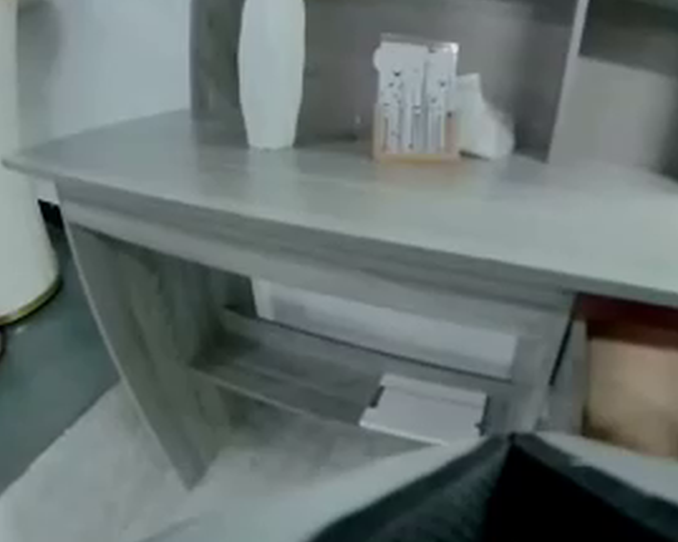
- Can you tell how far the grey table seen at (434, 202) is from the camera, in metres? Digits only.
= 0.298
- 0.6 m — is the point at (535, 336) closer than that to the camera?
= Yes
- Next: the point at (482, 376) or the point at (575, 235), which is closer to the camera?
= point at (575, 235)
- The point at (578, 364) further away than the point at (195, 235)?
= No
- What's the z-distance of the point at (202, 301) from the camera, in metres? Digits only.
= 0.774
- i need the depth for the point at (223, 248)
(Unit: metres) Digits only.
= 0.365
- The point at (575, 235) from the grey table seen at (434, 202), distance, in metres? Digits only.
= 0.116
